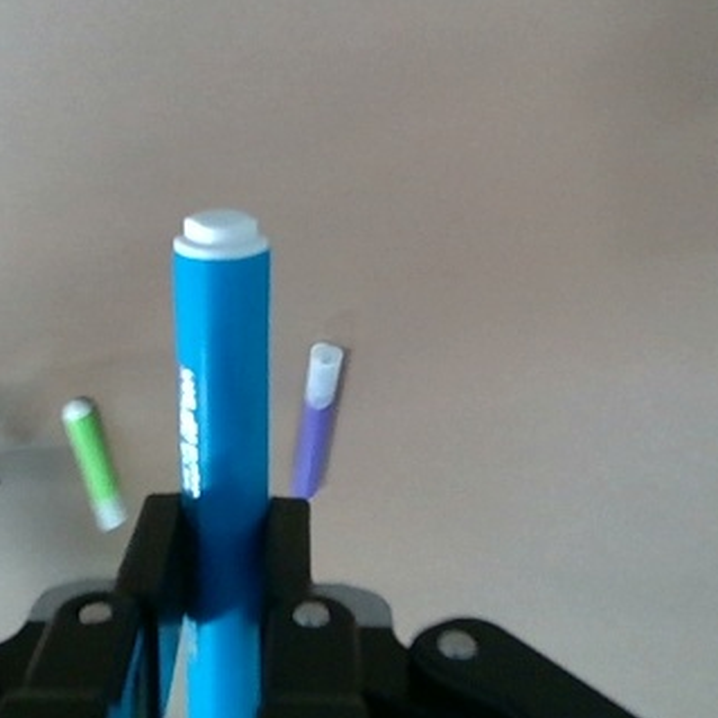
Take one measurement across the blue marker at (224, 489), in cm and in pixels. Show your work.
Physical size ~ 1.4 cm
Endpoints: (181, 489), (266, 489)
Size in pixels = 266 - 181 = 85 px
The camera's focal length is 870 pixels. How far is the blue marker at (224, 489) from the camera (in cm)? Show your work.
Distance = focal length * physical size / size in pixels = 870 * 1.4 / 85 = 14.3 cm
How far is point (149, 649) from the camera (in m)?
0.127
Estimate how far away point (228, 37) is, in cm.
34.7
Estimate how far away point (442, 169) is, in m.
0.348
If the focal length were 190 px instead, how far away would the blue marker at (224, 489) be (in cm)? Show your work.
Distance = focal length * physical size / size in pixels = 190 * 1.4 / 85 = 3.1 cm
